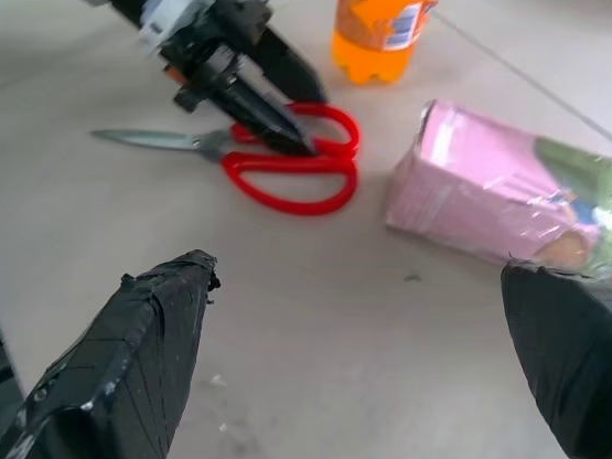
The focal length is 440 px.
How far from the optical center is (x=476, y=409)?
18.6 cm

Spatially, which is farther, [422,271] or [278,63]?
[278,63]

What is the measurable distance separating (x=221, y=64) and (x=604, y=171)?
20.2 centimetres

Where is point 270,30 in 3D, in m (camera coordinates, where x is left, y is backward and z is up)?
(0.022, -0.275, 0.125)

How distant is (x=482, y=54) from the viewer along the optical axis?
1.150ft

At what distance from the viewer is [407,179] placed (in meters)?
0.21

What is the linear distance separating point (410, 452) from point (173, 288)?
0.14m

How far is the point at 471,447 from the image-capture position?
0.18 meters

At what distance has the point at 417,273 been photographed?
0.737 feet

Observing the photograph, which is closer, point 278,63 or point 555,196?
point 555,196

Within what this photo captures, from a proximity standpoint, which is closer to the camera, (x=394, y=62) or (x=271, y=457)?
(x=271, y=457)

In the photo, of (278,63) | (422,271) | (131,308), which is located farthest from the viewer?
(278,63)

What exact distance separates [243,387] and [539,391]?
5.09 inches

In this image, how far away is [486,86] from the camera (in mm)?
325

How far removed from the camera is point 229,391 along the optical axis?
0.18 meters

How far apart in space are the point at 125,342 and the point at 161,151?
217 mm

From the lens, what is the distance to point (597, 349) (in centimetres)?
6.7

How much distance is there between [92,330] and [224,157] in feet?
0.67

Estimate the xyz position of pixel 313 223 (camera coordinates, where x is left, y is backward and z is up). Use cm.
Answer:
(-0.4, -23.8, 0.3)

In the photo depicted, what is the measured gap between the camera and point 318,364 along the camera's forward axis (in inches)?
7.58

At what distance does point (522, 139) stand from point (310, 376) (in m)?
0.16

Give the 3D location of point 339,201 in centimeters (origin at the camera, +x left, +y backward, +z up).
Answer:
(-1.9, -24.5, 1.6)

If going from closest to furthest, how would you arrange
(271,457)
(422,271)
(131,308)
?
(131,308) → (271,457) → (422,271)
